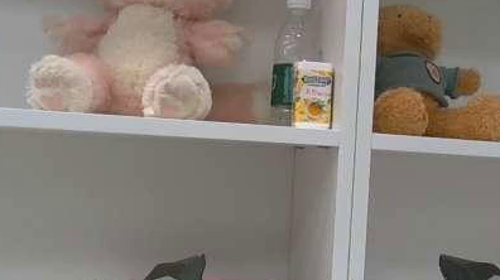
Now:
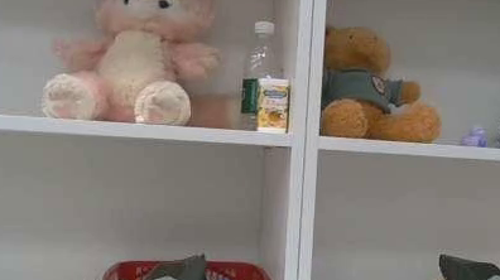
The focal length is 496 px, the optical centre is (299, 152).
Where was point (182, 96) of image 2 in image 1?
[201, 83]
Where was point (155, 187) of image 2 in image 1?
[167, 194]
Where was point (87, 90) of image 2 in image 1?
[83, 75]
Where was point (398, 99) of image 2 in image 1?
[455, 89]
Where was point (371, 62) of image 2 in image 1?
[424, 45]
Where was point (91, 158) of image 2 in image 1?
[91, 160]
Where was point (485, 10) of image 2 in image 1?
out of view
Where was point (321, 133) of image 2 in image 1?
[374, 129]
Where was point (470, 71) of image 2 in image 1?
out of view
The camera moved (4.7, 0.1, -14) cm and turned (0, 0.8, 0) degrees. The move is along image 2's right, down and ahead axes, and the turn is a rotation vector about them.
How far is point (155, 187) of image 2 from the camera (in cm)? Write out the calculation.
Same point in image 1: (167, 194)
Lens distortion: small
Without the rotation = (167, 194) rotated by (0, -0.8, 0) degrees = (160, 194)
Disparity in y = 194 - 187 = 7 px, too small to triangulate
Depth by eye ≈ 87.7 cm
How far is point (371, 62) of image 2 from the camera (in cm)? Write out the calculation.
Same point in image 1: (424, 45)
Lens distortion: small
Without the rotation = (424, 45) rotated by (0, -0.8, 0) degrees = (417, 45)
Disparity in x = 417 - 371 = 46 px
Pixels from centre = 417 - 299 = 118 px
Depth = (focal length * move right - pixels from centre * move ahead) / disparity = (496 * 4.7 - 118 * (-14)) / 46 = (2331.2 - (-1652)) / 46 = 3983.2 / 46 = 86.6 cm
